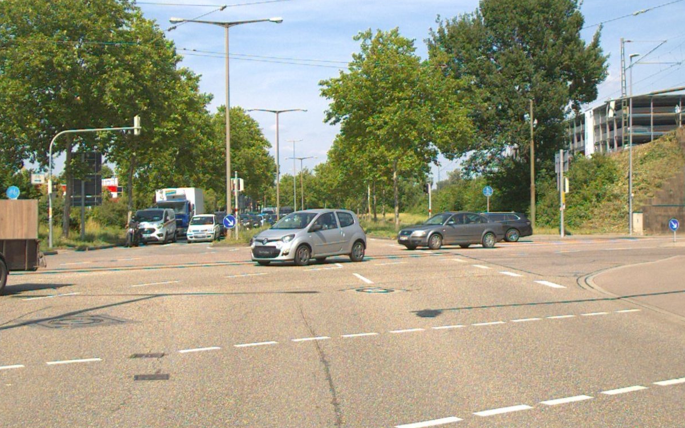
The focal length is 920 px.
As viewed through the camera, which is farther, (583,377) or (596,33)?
(596,33)

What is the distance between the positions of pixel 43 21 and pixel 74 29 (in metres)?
1.50

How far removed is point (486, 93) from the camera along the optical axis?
59.2 meters

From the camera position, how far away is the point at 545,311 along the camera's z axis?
43.6 ft

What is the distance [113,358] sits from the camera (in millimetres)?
9358

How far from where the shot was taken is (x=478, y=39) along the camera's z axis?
6578 cm

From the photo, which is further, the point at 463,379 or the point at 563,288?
the point at 563,288

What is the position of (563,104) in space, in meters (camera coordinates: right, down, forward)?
(14.98, -7.09, 62.18)

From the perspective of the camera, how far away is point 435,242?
35671 millimetres

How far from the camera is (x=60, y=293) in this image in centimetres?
1645

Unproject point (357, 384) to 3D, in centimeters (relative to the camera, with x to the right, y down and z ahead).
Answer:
(13, 139, 790)

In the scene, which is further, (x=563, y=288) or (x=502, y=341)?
(x=563, y=288)

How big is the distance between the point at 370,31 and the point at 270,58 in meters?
34.0

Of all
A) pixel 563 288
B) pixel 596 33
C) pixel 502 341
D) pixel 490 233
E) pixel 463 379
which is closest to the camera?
pixel 463 379

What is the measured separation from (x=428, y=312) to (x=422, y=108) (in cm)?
4382

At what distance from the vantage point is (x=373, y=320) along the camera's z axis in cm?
1239

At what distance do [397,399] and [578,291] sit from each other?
9938 mm

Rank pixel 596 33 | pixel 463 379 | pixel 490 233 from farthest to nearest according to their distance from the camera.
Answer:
pixel 596 33
pixel 490 233
pixel 463 379

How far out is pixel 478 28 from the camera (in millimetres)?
66564

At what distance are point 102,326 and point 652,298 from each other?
341 inches

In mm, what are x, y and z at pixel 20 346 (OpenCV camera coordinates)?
(-3472, 1362, 9993)

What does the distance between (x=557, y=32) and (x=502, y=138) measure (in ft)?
29.7

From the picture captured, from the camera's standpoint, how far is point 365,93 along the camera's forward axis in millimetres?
58752
